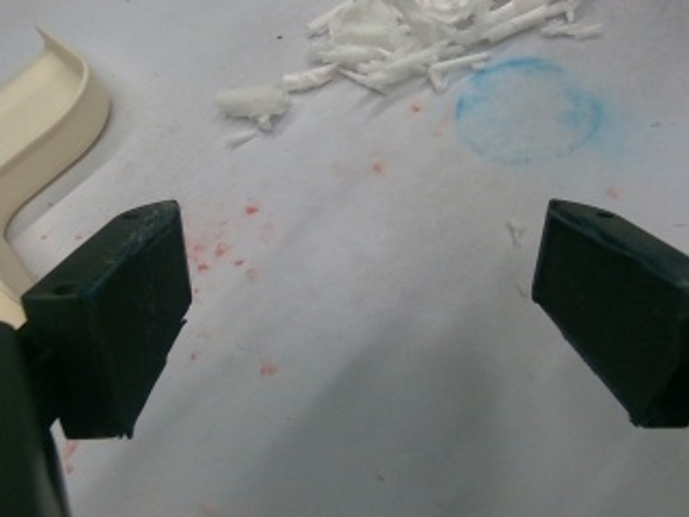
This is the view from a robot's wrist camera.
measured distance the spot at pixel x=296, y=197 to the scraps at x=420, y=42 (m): 0.08
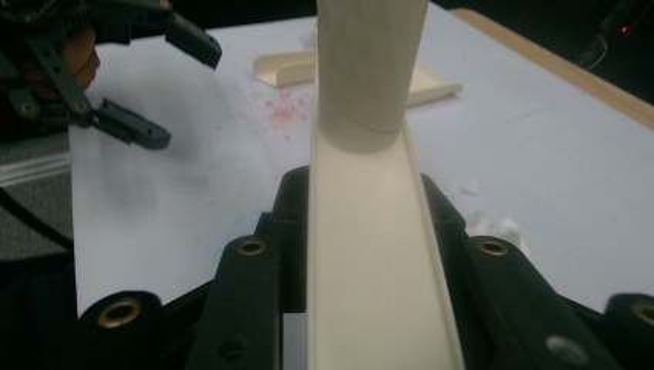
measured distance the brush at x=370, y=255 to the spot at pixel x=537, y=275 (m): 0.03
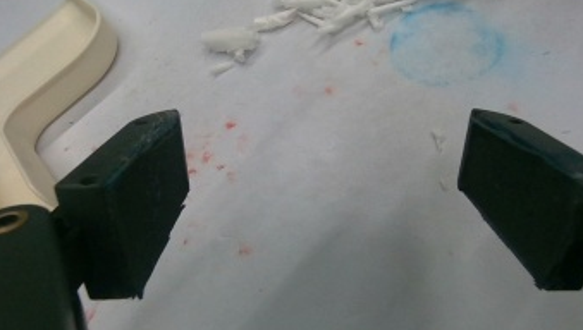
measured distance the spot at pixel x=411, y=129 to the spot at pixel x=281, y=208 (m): 0.06
